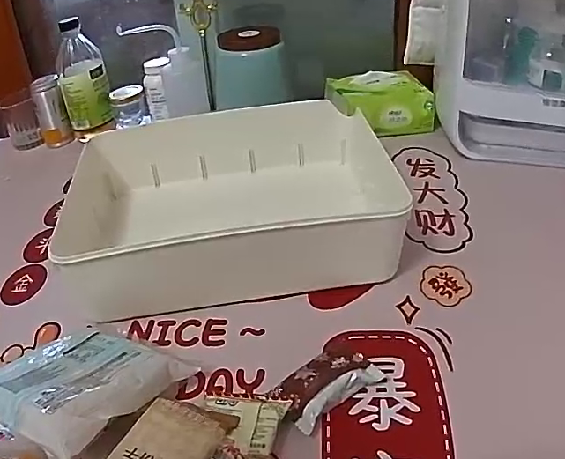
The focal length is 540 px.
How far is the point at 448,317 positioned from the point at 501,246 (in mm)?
127

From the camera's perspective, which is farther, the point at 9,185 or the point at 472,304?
the point at 9,185

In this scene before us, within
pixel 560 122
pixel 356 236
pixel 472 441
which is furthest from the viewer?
pixel 560 122

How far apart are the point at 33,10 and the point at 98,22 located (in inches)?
4.66

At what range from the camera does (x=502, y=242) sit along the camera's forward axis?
0.532 m

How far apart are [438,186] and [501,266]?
149mm

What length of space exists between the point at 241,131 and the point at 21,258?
294 mm

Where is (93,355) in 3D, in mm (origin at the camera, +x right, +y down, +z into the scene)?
(-148, 93, 396)

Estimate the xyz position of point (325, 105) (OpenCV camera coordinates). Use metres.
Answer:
(0.049, -0.149, 0.627)

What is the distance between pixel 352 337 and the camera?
440 mm

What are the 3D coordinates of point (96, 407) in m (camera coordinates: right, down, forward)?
(-0.127, 0.115, 0.333)

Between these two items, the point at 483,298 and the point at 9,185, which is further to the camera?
the point at 9,185

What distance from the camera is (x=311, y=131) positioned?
64.2 cm

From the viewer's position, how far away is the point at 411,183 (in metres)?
0.627

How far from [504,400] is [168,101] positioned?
23.39 inches

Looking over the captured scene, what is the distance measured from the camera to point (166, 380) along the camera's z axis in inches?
15.10

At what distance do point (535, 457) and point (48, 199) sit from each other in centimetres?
63.3

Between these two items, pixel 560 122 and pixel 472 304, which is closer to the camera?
pixel 472 304

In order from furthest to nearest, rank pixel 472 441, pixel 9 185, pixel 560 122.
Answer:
pixel 9 185 > pixel 560 122 > pixel 472 441

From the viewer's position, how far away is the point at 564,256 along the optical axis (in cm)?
51.1

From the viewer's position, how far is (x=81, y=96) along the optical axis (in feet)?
2.461

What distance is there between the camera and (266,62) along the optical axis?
2.318ft

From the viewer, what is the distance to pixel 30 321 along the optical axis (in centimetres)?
48.8
